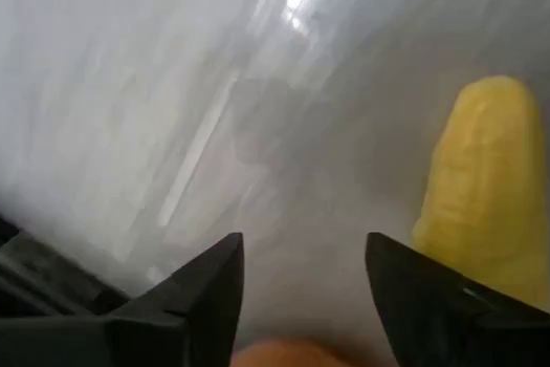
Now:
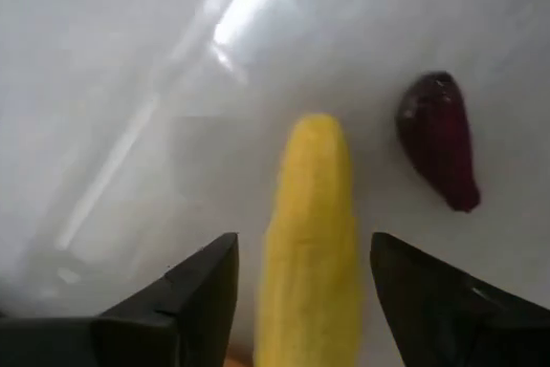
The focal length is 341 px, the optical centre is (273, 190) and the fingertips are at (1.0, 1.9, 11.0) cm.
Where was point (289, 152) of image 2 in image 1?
[449, 125]
